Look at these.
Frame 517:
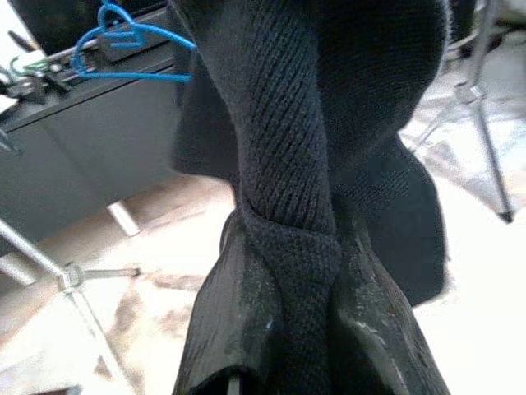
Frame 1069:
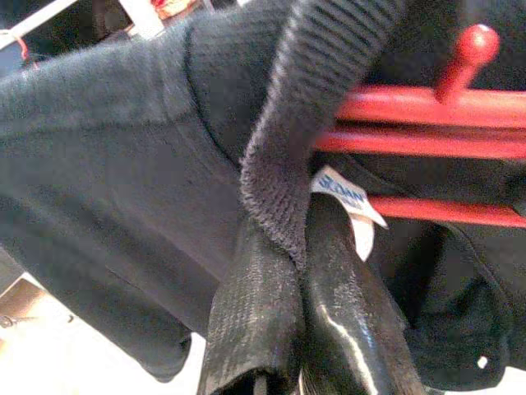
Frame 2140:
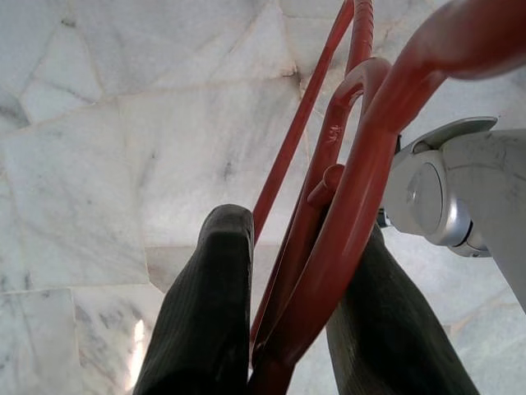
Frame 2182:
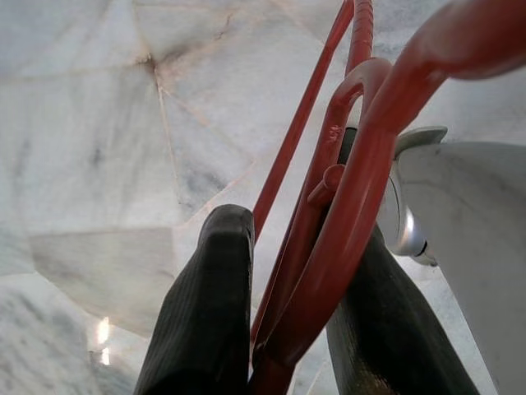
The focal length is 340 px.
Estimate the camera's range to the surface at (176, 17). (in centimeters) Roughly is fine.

59

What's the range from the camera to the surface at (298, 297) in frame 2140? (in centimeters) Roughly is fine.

6

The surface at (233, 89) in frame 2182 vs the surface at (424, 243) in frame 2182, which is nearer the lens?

surface at (424, 243) in frame 2182

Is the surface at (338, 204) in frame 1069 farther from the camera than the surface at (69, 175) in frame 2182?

no

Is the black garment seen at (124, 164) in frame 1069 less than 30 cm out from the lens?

yes

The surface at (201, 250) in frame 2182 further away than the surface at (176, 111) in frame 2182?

no

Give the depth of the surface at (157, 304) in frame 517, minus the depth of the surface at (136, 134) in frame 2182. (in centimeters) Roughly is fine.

35

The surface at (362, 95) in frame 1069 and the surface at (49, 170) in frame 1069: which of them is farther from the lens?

surface at (49, 170) in frame 1069

